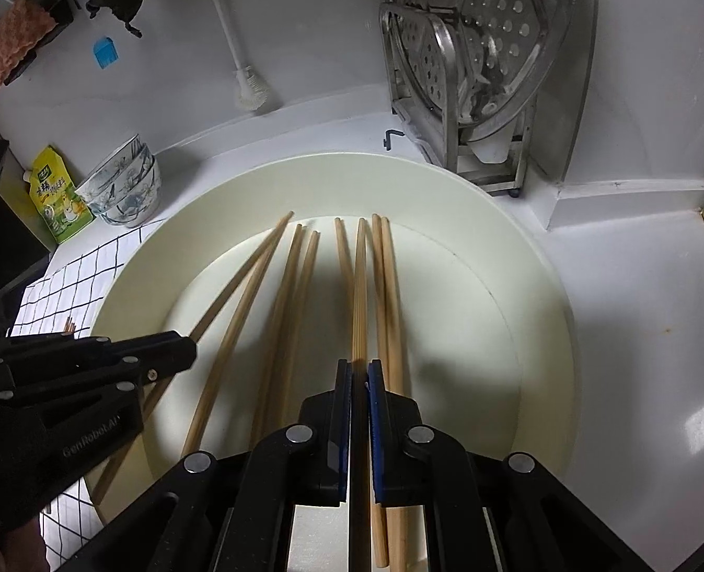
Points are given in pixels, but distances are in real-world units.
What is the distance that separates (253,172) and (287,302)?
0.104 meters

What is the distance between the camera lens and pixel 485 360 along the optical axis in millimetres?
174

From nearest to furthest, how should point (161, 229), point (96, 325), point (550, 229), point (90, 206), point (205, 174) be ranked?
point (96, 325), point (161, 229), point (550, 229), point (90, 206), point (205, 174)

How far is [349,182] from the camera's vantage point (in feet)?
0.760

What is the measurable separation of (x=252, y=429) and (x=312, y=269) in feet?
0.389

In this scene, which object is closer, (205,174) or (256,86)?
(256,86)

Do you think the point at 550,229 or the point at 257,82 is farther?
the point at 257,82

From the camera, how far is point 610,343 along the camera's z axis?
17.9 centimetres

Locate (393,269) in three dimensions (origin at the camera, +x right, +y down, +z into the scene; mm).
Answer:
(28, -11, 218)

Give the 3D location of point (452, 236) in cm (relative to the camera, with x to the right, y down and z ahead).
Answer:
(6.9, -3.4, 21.2)

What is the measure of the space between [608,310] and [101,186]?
0.538m

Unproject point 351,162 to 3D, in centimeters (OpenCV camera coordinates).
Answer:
(-0.1, -8.9, 21.9)

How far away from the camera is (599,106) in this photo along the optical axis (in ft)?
0.523

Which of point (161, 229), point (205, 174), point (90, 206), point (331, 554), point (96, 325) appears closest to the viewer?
point (331, 554)

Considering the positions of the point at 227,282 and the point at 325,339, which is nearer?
the point at 325,339

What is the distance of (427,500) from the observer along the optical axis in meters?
0.061

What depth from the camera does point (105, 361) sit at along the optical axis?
11.1cm

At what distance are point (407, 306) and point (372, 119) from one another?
31.5cm

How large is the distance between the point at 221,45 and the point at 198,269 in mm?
306

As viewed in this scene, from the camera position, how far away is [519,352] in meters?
0.168

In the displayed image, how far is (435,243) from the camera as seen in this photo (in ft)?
0.743

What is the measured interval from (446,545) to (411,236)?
8.29 inches

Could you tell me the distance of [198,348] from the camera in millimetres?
215
